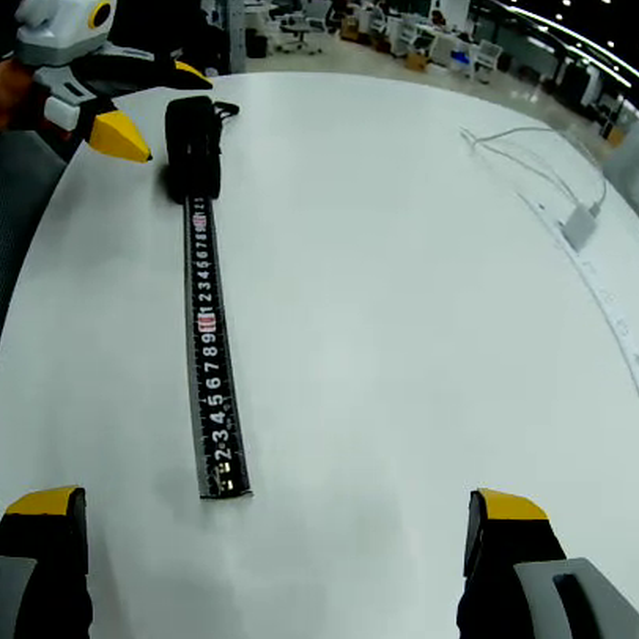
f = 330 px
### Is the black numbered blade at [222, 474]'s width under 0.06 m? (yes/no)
yes

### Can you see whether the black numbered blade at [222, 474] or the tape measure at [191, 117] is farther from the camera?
the tape measure

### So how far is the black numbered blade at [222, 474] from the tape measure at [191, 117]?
10.6 in

